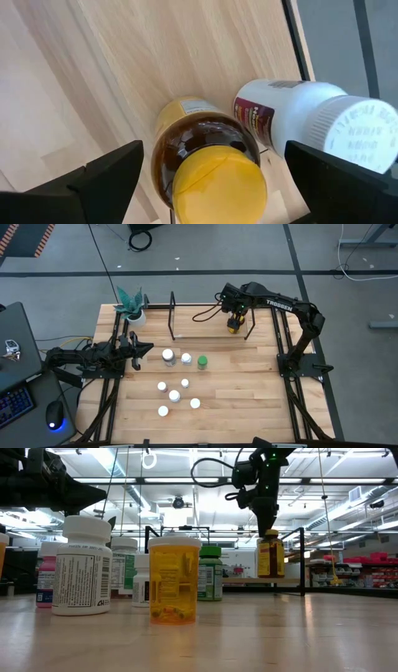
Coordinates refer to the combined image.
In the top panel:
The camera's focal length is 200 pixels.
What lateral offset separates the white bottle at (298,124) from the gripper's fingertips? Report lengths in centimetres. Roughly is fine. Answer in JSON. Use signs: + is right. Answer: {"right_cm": 6}
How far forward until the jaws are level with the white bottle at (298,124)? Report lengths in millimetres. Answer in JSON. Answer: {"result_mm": 24}
